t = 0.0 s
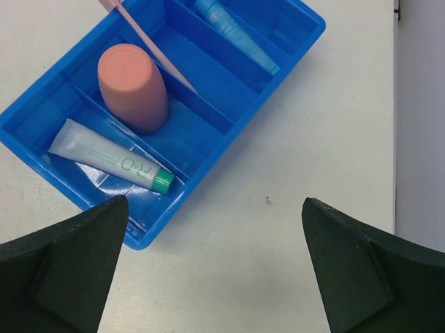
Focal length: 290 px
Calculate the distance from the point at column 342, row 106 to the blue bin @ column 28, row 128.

41.2 cm

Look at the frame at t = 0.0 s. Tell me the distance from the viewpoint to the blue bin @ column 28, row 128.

31.2 cm

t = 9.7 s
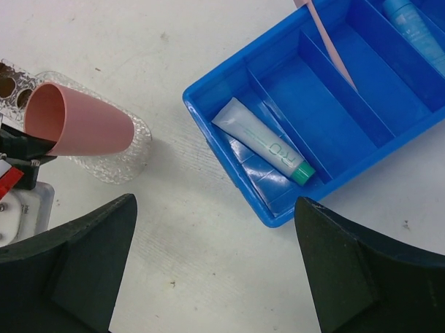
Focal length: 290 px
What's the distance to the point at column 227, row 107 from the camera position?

41.5 cm

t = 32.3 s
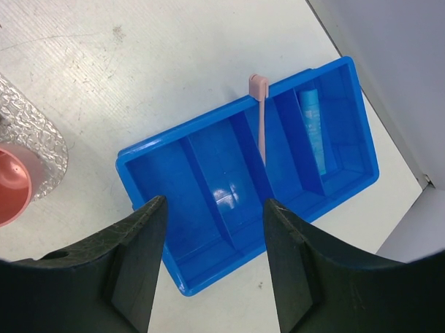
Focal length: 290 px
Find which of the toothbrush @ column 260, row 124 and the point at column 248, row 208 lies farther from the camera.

the point at column 248, row 208

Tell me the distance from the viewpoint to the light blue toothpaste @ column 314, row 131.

46.2 cm

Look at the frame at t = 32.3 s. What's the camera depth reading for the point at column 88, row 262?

6.1 cm

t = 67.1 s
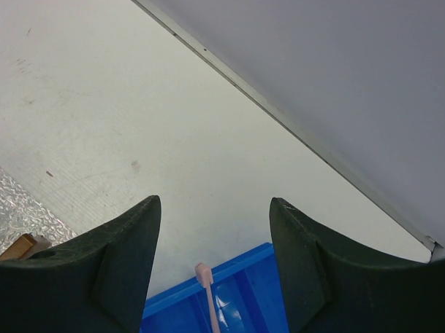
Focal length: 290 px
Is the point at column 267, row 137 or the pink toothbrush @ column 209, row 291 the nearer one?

the pink toothbrush @ column 209, row 291

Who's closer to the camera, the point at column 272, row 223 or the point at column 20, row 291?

the point at column 20, row 291

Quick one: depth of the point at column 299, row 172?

59.1 cm

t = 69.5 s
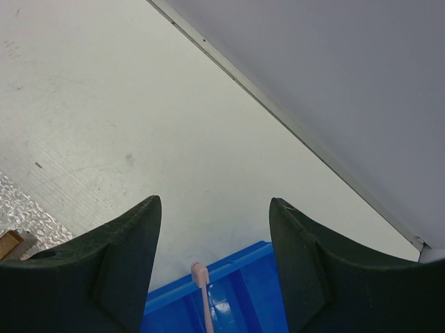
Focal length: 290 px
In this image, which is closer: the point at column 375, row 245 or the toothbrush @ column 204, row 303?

the toothbrush @ column 204, row 303

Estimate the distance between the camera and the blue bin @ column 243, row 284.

43.5 cm

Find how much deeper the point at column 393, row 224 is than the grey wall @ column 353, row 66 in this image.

19.3 cm

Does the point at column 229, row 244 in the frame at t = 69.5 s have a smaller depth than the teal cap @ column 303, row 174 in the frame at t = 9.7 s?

no

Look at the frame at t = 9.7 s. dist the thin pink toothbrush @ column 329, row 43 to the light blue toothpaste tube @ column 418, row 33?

12.1 cm

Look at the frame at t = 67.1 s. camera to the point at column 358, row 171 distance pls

64.4 cm

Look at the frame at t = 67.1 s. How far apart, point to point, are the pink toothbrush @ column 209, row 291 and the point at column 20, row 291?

36.8 cm

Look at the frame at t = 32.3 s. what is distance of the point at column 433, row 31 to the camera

39.9 cm

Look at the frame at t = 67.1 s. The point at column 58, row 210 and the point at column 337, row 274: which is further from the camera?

the point at column 58, row 210

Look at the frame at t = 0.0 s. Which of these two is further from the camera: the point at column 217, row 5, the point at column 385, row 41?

the point at column 385, row 41

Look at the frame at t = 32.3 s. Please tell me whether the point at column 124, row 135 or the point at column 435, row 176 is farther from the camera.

the point at column 435, row 176

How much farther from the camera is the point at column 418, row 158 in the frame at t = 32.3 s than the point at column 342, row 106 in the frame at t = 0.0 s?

19.4 cm

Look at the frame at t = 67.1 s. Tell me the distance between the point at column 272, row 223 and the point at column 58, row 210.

39.9 cm

